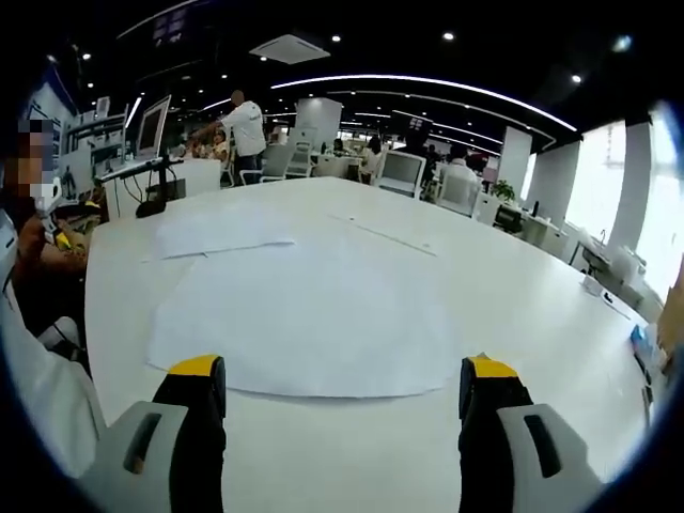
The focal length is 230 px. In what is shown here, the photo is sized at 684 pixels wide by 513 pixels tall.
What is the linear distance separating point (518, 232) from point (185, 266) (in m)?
3.904

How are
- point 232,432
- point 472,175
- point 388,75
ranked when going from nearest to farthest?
1. point 232,432
2. point 472,175
3. point 388,75

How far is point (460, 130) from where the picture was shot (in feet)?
15.130

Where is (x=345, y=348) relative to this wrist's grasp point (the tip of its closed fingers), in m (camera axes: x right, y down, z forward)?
(-0.008, 0.034, 0.085)

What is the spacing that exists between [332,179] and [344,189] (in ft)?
0.917

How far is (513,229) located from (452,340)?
3594 millimetres

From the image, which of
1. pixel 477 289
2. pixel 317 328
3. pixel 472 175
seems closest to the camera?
pixel 317 328

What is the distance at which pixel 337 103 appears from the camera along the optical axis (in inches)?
189.33

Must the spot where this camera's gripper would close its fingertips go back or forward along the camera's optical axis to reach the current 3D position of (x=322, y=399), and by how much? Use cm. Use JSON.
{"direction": "forward", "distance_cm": 3.3}

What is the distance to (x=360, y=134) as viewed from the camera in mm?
4903

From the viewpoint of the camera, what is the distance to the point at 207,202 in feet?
1.894

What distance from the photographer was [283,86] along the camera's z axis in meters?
4.181

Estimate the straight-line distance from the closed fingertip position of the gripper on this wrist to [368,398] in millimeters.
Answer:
74

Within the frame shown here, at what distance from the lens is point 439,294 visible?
1.047 feet

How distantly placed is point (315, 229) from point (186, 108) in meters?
7.003

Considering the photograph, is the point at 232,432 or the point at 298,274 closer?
the point at 232,432

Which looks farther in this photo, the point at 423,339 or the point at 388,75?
the point at 388,75

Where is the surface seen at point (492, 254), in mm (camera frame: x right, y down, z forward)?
(403, -13, 508)

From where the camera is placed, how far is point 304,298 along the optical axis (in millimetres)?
273

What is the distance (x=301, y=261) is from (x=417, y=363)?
0.753 feet

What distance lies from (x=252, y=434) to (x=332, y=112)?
6.167 meters

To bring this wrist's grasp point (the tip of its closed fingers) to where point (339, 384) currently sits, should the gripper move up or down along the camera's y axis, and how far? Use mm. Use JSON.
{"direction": "down", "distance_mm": 53}

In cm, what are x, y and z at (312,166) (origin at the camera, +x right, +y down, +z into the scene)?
(-48.8, -155.0, 348.8)

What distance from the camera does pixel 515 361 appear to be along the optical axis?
0.201m

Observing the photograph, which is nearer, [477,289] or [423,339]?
[423,339]

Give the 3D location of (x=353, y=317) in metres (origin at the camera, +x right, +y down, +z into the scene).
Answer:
(0.013, 0.068, 0.254)

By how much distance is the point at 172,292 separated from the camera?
23.5 centimetres
